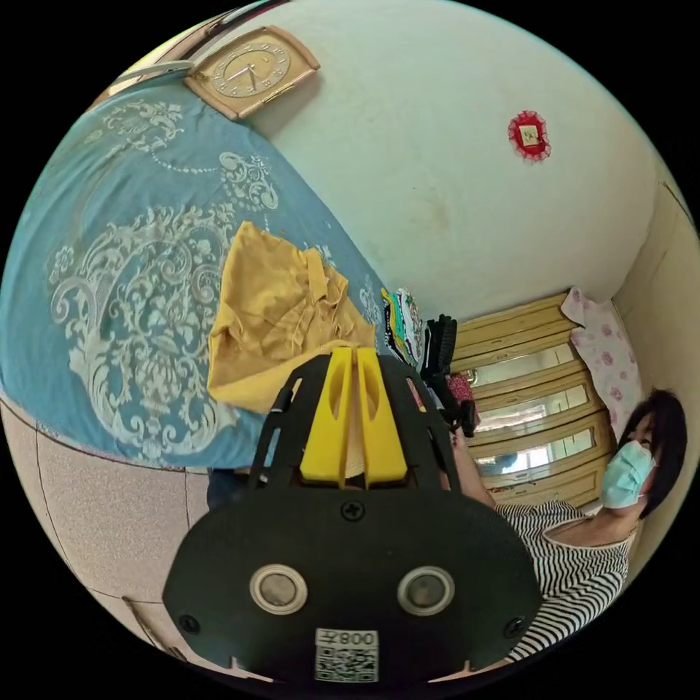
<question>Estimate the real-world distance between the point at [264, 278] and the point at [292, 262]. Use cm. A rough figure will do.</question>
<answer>~15 centimetres</answer>
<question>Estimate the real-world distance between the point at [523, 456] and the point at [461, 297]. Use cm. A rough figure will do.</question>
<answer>~158 centimetres</answer>
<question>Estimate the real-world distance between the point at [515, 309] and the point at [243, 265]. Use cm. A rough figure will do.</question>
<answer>~238 centimetres</answer>
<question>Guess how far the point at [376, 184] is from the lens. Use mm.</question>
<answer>It's about 778 millimetres away.</answer>
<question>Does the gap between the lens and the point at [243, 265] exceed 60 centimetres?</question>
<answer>nope</answer>
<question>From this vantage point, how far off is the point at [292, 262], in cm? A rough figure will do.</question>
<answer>Around 56 centimetres.</answer>
